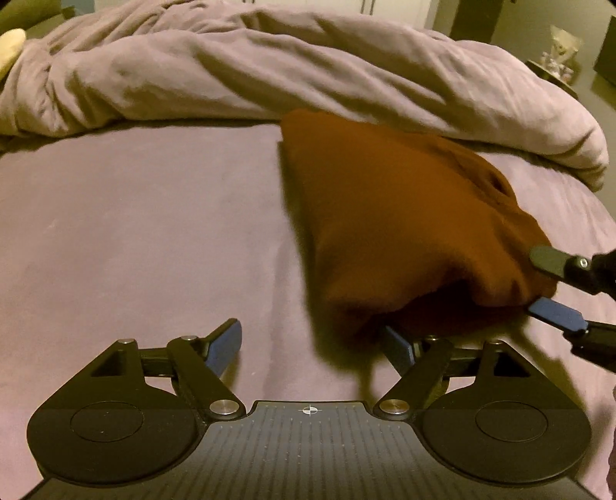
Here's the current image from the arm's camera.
What's the z-distance of pixel [503, 71] from the camera, in millimetres? Tell me briefly. Answer: 322 millimetres, roughly.
Next: pixel [311, 357] or pixel [161, 149], which is closer to the camera? Answer in a sentence. Answer: The nearer one is pixel [311, 357].
Can you see whether pixel [181, 237] or pixel [459, 369] is farther from the camera? Answer in a sentence. Answer: Pixel [181, 237] sits farther back.
